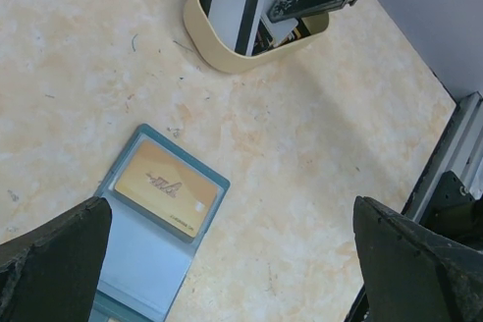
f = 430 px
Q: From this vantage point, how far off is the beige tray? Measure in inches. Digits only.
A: 17.8
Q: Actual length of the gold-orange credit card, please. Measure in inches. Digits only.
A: 3.4
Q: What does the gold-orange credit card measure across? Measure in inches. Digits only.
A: 2.1
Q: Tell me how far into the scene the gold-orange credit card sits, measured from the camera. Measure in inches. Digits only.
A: 15.0
